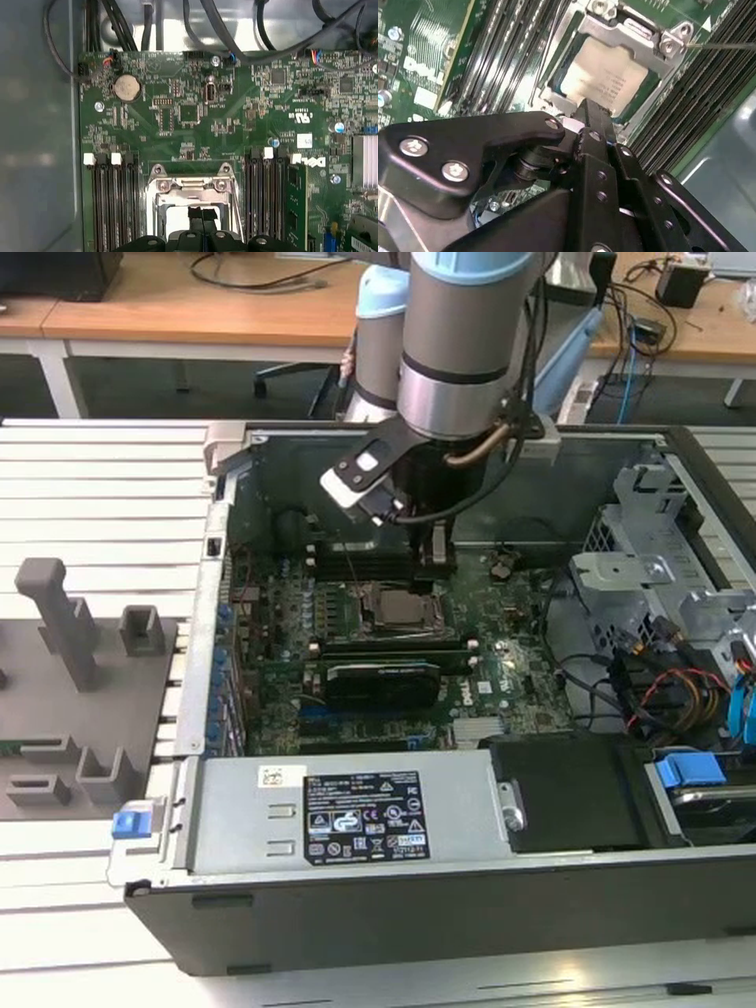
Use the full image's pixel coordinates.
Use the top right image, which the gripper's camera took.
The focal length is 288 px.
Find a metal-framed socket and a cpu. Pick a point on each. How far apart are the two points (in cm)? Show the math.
Metal-framed socket: pixel (631, 27), depth ≈ 15.7 cm
Cpu: pixel (596, 80), depth ≈ 17.6 cm
Gap in the image plane ≈ 3.1 cm
Depth gap = 17.6 - 15.7 = 1.9 cm
Straight-line distance = √(gap in the image plane² + depth gap²) = √(3.1² + 1.9²) = 3.6 cm
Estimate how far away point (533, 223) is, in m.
0.071
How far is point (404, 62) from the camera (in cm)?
17.9
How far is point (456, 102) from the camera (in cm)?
18.0
